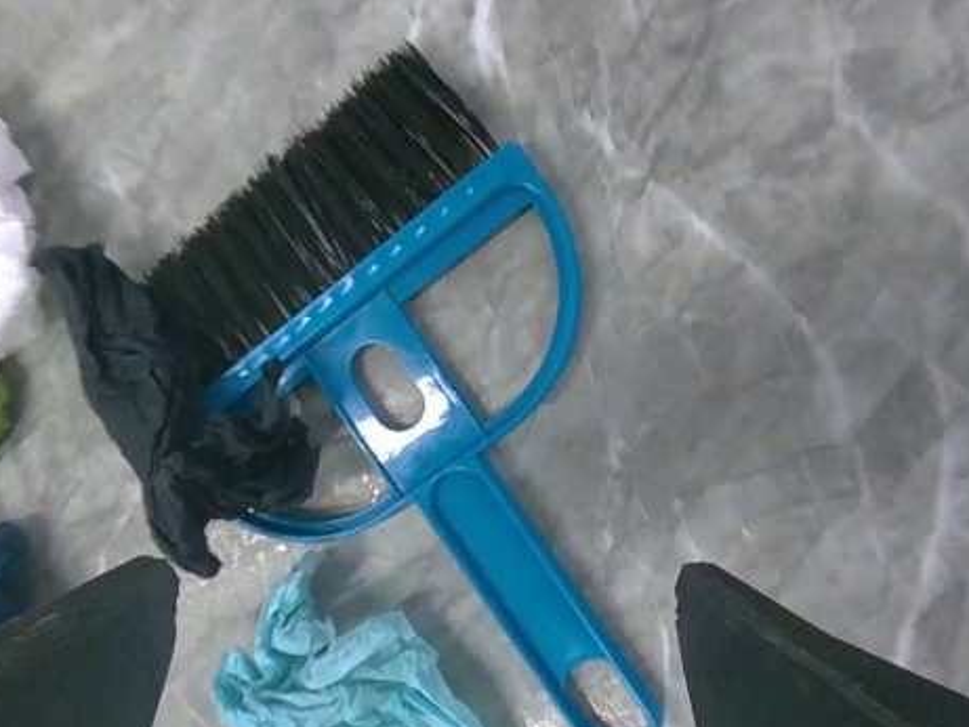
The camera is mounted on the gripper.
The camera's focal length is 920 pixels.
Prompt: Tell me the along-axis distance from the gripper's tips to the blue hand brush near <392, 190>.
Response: roughly 8.9 cm

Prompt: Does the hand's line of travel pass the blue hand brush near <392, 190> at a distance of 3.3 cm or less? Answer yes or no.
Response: yes

